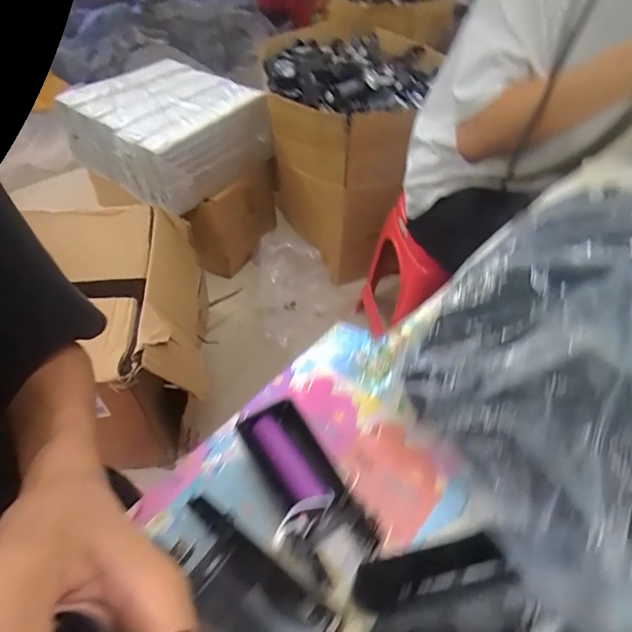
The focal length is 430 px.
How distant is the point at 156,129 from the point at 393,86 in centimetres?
71.6

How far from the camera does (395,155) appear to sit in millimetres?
1023

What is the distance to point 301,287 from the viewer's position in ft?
4.503

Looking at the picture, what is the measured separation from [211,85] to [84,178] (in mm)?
490

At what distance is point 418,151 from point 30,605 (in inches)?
35.26

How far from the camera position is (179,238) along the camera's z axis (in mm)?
1146

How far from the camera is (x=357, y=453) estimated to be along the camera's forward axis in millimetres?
299

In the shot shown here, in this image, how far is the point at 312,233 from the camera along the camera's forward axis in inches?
59.38

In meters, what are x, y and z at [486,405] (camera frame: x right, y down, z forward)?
(0.097, 0.051, 0.246)

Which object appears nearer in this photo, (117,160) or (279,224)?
(117,160)

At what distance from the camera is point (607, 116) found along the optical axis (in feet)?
1.802

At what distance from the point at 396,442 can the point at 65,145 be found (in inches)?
56.53

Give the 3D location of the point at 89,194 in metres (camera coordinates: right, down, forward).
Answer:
(-0.715, -0.385, 1.377)

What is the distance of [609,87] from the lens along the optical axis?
0.464 meters

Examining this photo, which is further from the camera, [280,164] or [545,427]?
[280,164]

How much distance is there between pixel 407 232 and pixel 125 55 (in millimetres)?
2216

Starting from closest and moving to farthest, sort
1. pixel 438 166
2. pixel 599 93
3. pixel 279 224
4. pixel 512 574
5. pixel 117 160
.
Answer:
pixel 512 574, pixel 599 93, pixel 438 166, pixel 117 160, pixel 279 224

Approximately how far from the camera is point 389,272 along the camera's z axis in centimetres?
135.7

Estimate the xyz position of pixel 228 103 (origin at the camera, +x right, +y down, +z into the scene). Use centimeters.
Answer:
(-25.3, -61.9, 126.7)

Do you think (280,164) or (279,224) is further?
(279,224)

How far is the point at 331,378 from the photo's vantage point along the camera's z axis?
34.4cm

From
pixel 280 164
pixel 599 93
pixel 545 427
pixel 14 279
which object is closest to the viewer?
pixel 545 427

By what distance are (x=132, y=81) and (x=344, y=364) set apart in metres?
1.298
